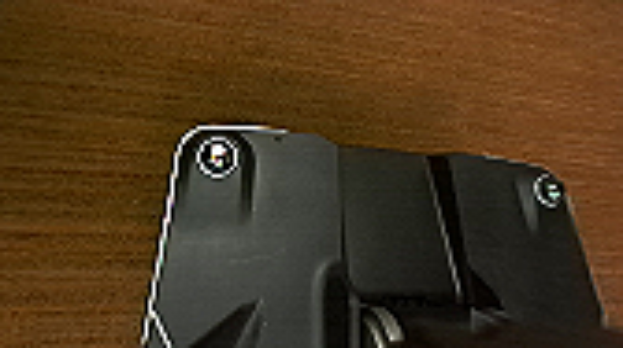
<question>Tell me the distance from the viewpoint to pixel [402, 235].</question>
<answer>50.9 cm.</answer>
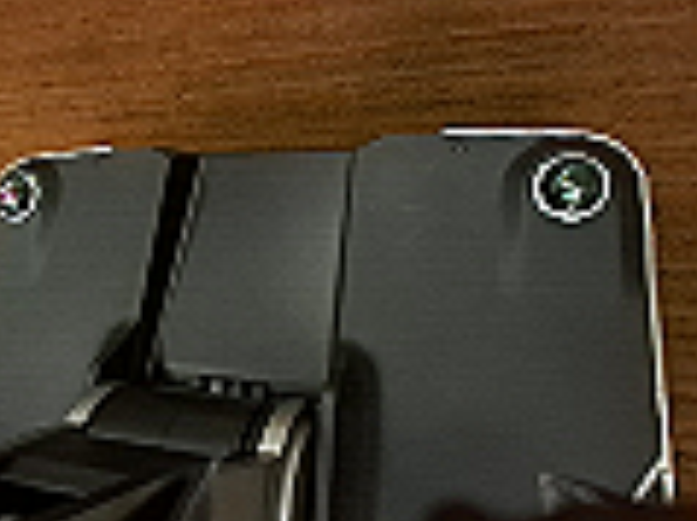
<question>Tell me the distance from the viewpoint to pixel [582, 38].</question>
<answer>69.8 cm.</answer>
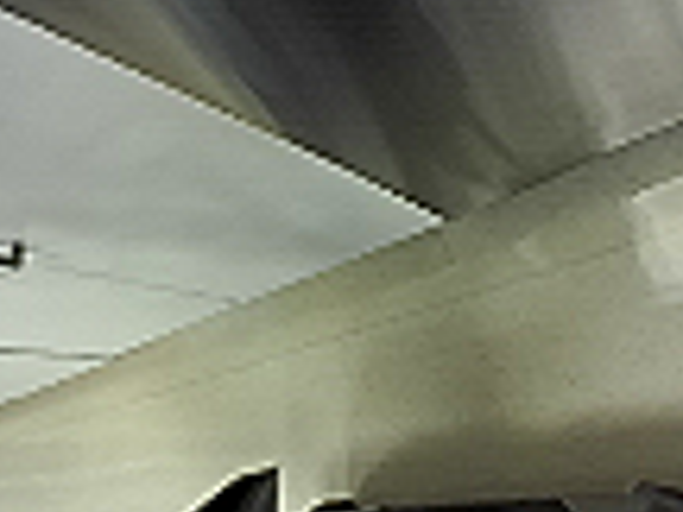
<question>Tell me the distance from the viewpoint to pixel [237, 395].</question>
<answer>124.2 cm.</answer>
